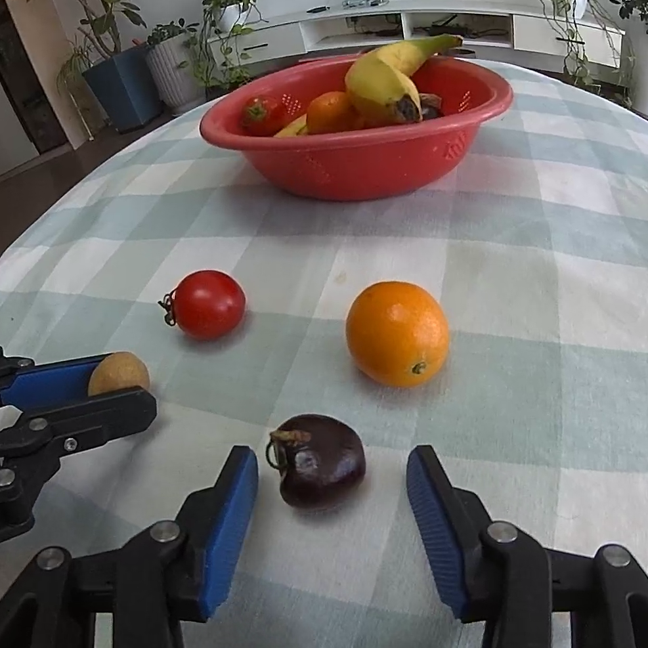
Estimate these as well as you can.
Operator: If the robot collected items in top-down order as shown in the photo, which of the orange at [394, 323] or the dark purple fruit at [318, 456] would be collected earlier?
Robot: the orange
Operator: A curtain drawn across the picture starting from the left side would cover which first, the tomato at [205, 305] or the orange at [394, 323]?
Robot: the tomato
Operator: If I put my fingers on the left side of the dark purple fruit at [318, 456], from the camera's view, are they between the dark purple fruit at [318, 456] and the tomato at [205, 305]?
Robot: yes
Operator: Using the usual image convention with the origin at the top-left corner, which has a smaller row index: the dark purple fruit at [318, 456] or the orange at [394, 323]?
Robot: the orange
